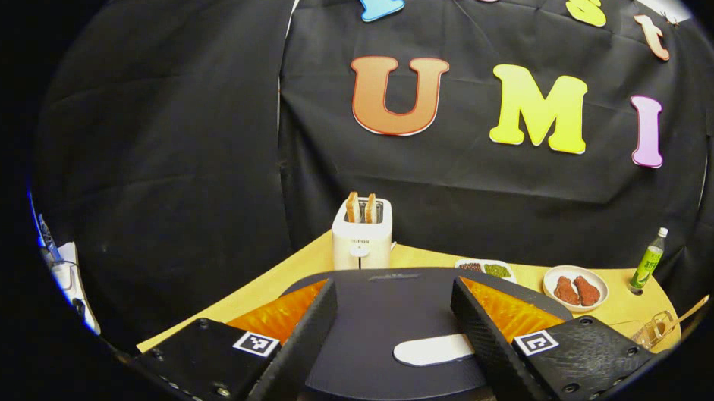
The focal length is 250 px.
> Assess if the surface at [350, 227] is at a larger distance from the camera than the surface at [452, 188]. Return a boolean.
false
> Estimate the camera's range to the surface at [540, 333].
roughly 60 millimeters
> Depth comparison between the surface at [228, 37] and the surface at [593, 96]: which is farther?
the surface at [228, 37]
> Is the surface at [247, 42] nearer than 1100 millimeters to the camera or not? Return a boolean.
true
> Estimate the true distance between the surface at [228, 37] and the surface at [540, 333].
roughly 1028 millimeters
